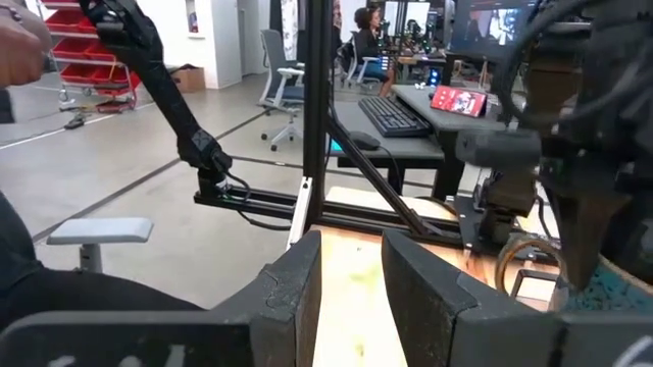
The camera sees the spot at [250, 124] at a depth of 3998mm.
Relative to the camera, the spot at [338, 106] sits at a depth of 1329mm.
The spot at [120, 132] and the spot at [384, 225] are 3741mm apart.
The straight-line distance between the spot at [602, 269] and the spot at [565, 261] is 20mm.
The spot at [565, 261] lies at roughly 227mm from the camera.
